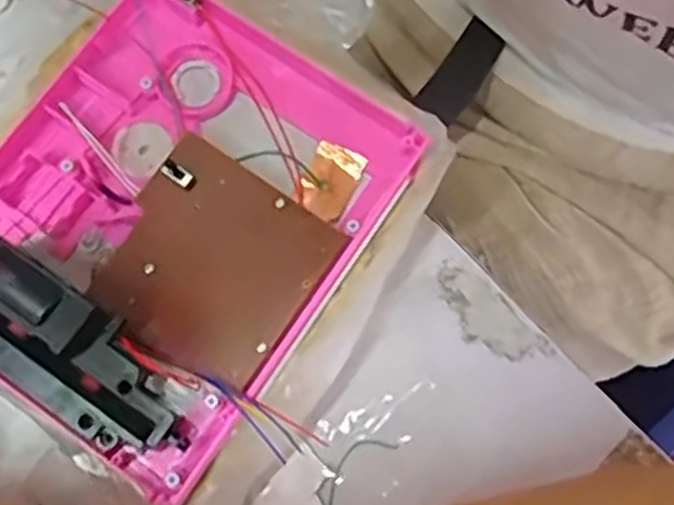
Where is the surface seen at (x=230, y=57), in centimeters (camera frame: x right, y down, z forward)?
(-4.3, -7.9, 31.4)

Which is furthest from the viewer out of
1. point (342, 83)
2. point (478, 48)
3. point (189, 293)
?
point (478, 48)

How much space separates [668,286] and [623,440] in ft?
0.410

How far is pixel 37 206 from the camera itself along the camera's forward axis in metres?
0.299

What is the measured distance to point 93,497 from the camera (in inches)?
11.71

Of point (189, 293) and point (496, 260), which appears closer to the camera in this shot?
point (189, 293)

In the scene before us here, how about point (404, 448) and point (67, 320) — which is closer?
point (67, 320)

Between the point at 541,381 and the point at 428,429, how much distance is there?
0.051 metres

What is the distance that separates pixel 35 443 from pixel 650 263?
0.304 m

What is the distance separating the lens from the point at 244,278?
0.291 m

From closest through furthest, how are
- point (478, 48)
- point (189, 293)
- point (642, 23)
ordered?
1. point (642, 23)
2. point (189, 293)
3. point (478, 48)

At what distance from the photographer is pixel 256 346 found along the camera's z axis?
0.285 m

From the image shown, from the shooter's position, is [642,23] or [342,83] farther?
[342,83]

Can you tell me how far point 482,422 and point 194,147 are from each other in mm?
159

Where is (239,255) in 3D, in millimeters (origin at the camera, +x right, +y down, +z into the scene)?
(-36, 1, 293)

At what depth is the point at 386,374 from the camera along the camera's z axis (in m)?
0.323

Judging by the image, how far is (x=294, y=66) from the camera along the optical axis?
0.318m

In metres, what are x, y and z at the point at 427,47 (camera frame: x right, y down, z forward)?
(0.049, -0.110, 0.418)

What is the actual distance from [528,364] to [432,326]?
0.137 ft

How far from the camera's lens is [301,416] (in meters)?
0.293

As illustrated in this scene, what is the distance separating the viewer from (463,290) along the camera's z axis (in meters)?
0.334

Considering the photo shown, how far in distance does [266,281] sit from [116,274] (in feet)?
0.181

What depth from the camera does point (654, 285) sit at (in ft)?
1.350
